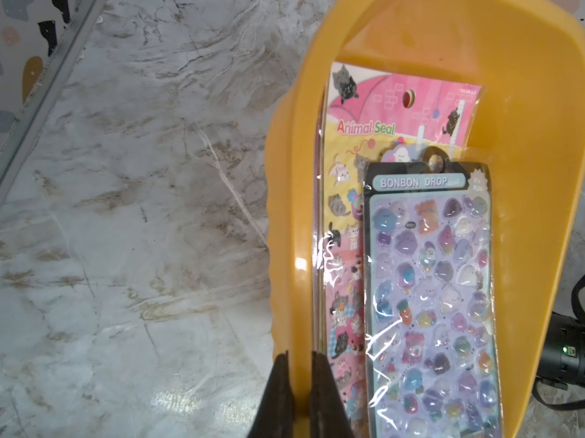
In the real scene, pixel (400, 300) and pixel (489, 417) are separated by 10 centimeters, point to point.
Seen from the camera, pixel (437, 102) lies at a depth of 13 centimeters.
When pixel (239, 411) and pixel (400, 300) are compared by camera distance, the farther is pixel (239, 411).
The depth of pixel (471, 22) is 11 centimeters.
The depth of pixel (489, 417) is 14 centimeters.
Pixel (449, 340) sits 14 centimeters from the camera.
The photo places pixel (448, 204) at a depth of 13 centimeters.
